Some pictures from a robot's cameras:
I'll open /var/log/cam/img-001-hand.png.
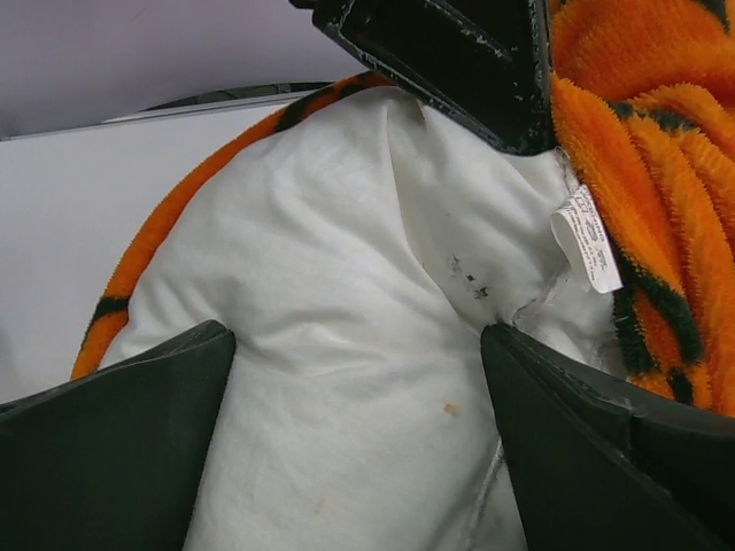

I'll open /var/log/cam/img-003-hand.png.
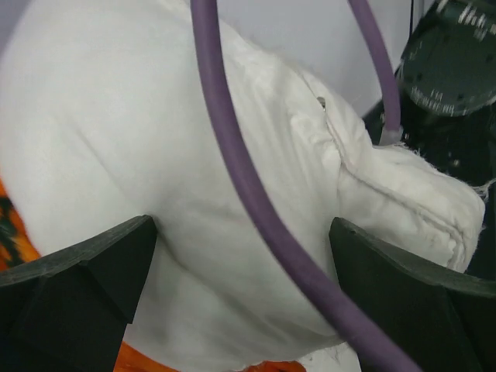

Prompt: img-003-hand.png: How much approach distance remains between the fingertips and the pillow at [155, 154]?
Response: 22 mm

